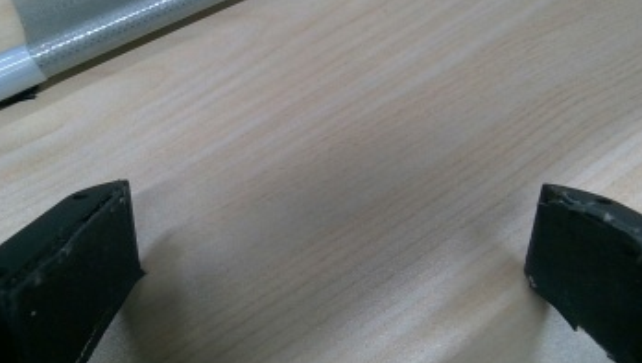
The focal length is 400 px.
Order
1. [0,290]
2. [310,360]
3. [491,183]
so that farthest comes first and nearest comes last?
1. [491,183]
2. [310,360]
3. [0,290]

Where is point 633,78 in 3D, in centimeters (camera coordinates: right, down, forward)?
(9.8, -3.2, 13.1)

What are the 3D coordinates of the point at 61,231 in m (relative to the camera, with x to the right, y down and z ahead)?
(-0.042, 0.008, 0.063)

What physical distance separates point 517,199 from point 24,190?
0.132m

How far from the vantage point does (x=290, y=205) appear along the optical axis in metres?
0.106

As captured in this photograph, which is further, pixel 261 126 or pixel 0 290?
pixel 261 126

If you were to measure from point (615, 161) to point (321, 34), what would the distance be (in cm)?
9.4

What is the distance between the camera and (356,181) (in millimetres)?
110

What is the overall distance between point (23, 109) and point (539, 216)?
0.139 metres

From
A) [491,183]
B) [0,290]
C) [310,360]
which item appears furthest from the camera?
[491,183]

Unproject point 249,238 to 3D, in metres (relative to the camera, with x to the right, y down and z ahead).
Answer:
(-0.018, 0.015, 0.101)

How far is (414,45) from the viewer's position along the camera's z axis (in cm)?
13.2

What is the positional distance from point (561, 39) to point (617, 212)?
0.285ft

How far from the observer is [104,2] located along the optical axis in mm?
128

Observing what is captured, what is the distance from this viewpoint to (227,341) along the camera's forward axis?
91 mm

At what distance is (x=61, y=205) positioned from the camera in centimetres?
7.1

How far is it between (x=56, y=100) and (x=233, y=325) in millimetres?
86

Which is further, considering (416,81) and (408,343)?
(416,81)

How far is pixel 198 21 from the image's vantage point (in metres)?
0.131

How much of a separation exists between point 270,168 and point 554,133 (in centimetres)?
8.3

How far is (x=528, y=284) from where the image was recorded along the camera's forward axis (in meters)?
0.101

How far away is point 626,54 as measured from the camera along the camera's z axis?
135 millimetres

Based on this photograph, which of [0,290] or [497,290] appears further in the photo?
[497,290]
